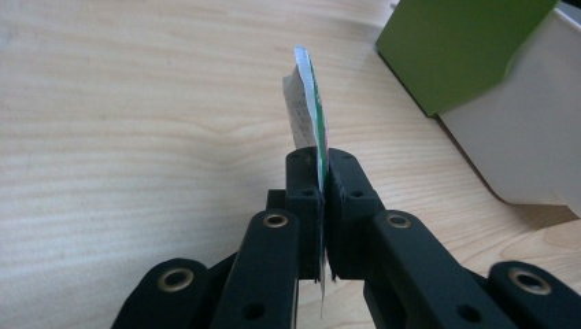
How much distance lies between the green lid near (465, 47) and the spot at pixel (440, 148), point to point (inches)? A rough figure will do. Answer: ~3 inches.
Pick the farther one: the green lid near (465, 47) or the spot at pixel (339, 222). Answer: The green lid near (465, 47).
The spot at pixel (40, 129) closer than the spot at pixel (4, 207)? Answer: No.
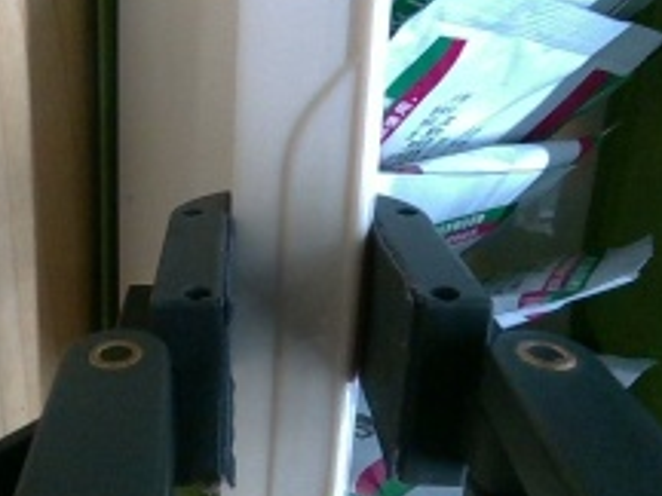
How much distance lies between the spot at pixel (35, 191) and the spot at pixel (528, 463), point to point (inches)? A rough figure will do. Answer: ~4 inches.
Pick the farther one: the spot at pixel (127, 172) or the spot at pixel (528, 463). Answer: The spot at pixel (127, 172).
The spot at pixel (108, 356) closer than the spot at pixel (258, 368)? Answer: Yes.
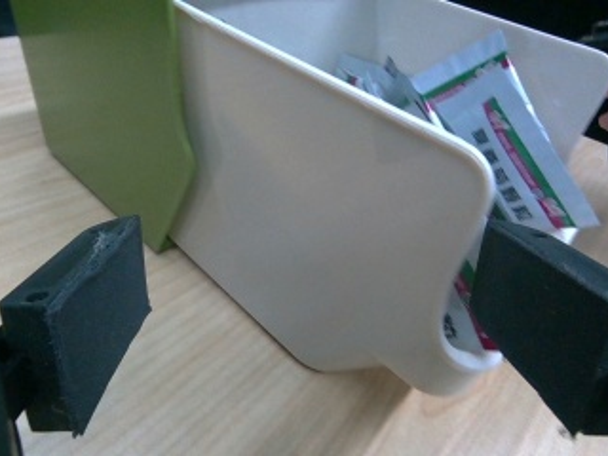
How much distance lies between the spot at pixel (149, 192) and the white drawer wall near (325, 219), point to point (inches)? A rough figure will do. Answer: ~4 inches.
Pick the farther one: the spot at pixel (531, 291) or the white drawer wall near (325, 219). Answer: The white drawer wall near (325, 219).
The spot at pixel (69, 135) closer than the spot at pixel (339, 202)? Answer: No.
